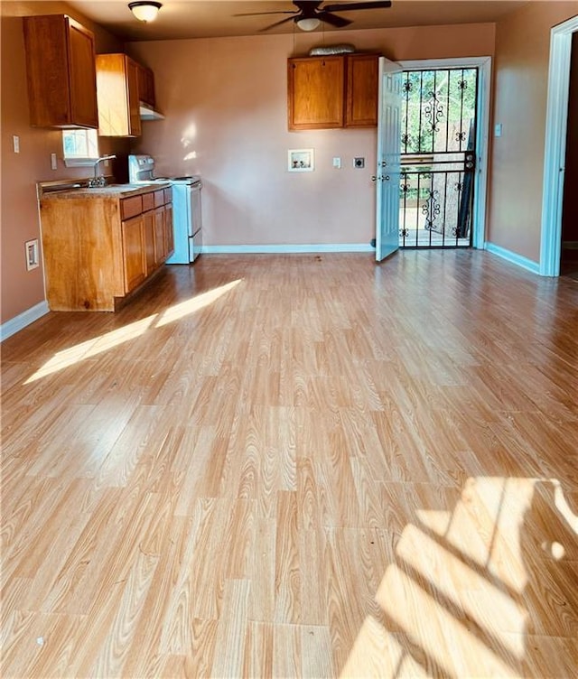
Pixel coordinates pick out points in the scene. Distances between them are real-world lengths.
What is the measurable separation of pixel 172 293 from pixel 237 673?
4.25 m

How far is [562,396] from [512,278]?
9.90 ft

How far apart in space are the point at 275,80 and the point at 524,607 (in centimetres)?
672

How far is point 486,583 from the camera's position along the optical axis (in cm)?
163

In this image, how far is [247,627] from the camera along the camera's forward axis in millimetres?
1493

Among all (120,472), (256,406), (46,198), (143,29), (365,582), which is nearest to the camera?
(365,582)

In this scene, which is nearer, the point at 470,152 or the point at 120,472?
the point at 120,472

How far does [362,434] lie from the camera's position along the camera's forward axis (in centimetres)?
257

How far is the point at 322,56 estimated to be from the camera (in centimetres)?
691

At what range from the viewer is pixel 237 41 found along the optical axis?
23.2 feet

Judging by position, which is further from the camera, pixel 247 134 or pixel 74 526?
pixel 247 134

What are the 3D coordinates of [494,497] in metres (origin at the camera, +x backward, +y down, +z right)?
(-2.06, 0.52, 0.67)

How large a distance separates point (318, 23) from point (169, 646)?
5669 millimetres

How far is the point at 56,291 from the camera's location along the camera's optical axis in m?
4.80

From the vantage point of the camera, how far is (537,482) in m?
2.15

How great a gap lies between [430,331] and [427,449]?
1.76 m

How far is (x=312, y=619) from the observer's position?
1515 millimetres

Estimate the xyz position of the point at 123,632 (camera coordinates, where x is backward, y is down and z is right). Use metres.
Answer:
(-1.48, 0.69, -0.39)

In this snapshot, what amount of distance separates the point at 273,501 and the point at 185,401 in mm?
1025

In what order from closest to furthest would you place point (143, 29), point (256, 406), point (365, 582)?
point (365, 582)
point (256, 406)
point (143, 29)

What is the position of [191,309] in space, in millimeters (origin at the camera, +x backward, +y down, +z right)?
(-4785, -230, -745)

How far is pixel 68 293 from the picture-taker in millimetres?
4793

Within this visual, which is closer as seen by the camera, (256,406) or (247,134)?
(256,406)
